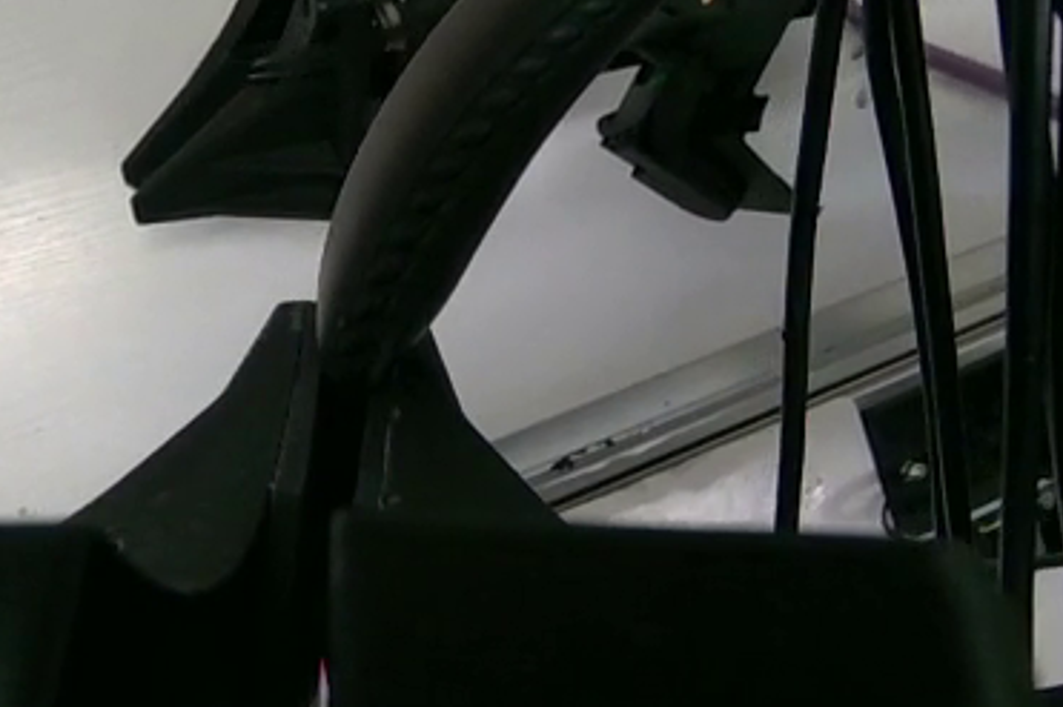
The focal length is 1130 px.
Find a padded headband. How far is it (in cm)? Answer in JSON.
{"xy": [522, 44], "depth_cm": 10.1}
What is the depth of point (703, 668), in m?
0.03
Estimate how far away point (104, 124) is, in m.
0.51
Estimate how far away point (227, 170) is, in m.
0.40
